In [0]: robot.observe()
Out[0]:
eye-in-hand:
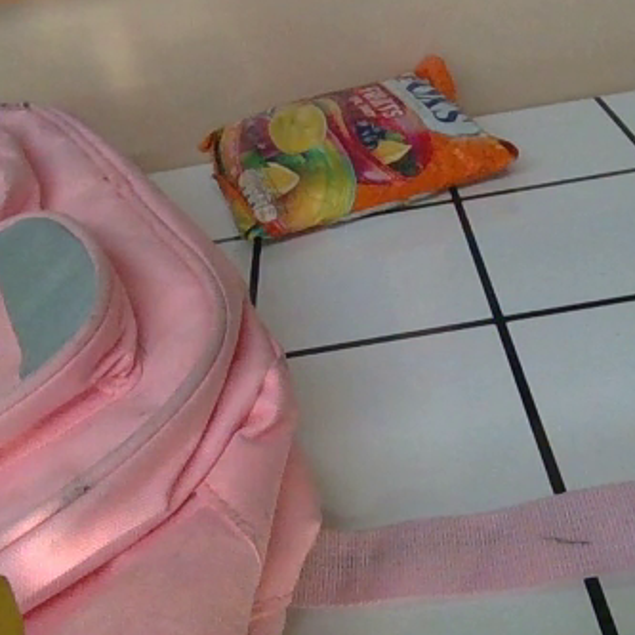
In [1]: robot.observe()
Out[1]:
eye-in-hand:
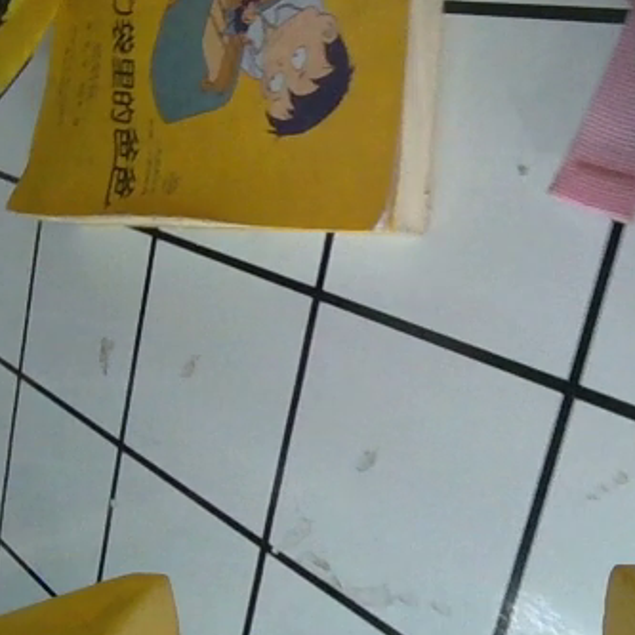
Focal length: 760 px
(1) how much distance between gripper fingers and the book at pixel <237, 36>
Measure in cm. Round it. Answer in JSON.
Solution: {"result_cm": 23}
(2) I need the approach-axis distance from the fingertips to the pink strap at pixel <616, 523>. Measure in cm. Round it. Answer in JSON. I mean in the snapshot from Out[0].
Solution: {"result_cm": 10}
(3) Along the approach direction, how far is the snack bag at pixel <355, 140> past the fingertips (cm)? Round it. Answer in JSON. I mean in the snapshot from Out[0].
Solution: {"result_cm": 31}
